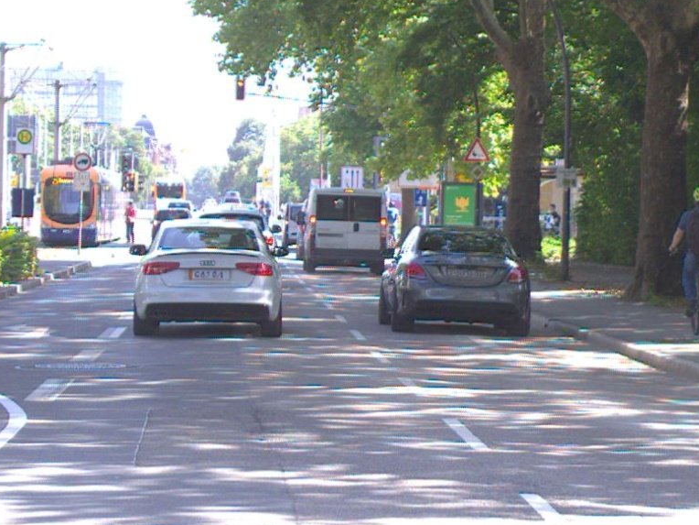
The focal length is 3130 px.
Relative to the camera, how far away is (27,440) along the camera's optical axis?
2087 cm

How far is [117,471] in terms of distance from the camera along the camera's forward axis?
1849 cm

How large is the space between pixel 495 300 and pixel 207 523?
81.1 ft

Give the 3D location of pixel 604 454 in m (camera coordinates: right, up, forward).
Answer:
(1.65, -1.24, 20.40)

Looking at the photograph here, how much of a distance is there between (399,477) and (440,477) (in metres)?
0.26

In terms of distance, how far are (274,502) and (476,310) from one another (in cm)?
2360

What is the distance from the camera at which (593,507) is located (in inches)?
666

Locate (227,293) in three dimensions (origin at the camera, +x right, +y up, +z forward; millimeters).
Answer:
(-1433, -366, 36637)

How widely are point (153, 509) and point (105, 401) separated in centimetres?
899

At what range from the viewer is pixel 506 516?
16143 millimetres

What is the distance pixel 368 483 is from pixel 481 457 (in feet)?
6.64

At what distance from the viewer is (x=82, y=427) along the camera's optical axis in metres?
22.1

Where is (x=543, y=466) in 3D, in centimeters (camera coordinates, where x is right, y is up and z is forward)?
(119, -124, 1926)

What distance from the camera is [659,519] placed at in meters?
16.3

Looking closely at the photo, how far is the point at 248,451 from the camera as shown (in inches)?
788

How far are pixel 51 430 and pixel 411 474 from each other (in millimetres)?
4103

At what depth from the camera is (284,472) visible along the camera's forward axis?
1852cm

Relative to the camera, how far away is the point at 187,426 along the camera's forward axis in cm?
2214
